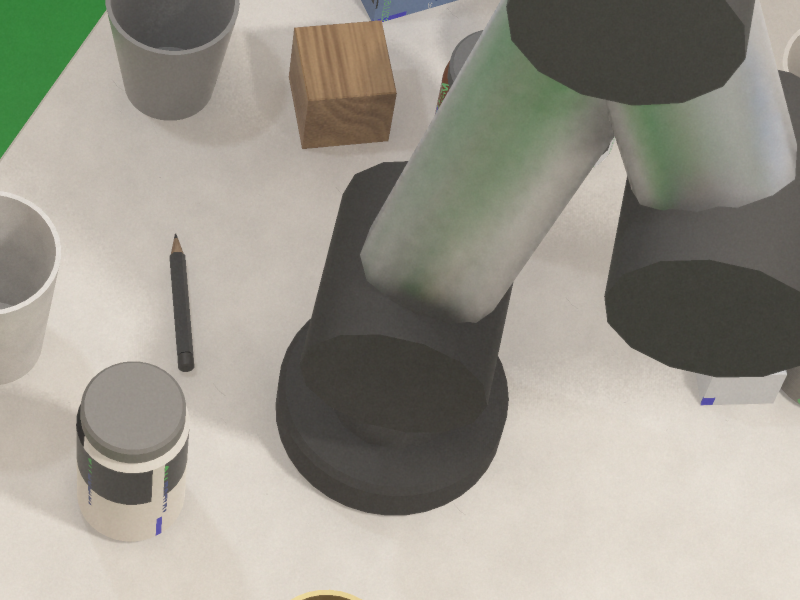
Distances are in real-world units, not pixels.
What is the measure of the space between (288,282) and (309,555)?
186 mm

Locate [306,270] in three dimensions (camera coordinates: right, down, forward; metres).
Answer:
(-0.058, -0.018, 1.654)

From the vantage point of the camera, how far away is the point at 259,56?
1.731 metres

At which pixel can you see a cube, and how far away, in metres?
[342,84], 1.658 metres

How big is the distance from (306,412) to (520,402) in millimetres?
142

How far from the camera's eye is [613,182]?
171.0 centimetres

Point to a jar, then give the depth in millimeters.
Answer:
(132,451), 1451 millimeters

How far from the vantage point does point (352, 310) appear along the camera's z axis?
142.8 centimetres

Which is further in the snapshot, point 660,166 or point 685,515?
point 685,515

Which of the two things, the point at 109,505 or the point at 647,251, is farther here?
the point at 109,505

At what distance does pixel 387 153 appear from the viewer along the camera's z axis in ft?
5.589

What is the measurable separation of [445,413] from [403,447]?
0.304 ft

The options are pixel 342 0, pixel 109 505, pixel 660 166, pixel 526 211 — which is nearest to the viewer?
pixel 660 166

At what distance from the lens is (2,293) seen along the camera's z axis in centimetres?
160.8

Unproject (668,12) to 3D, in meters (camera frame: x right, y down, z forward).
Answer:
(0.115, -0.123, 1.129)

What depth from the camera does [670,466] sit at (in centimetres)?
161.1

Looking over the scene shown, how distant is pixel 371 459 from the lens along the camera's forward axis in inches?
61.17

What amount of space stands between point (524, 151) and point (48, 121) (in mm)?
510

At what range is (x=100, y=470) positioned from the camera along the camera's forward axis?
147.3cm
